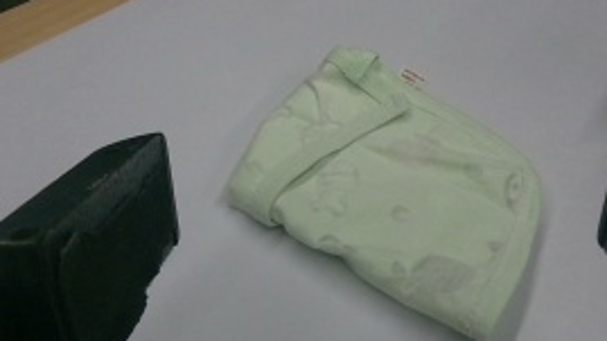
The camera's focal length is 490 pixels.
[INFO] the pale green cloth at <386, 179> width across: 13.8cm
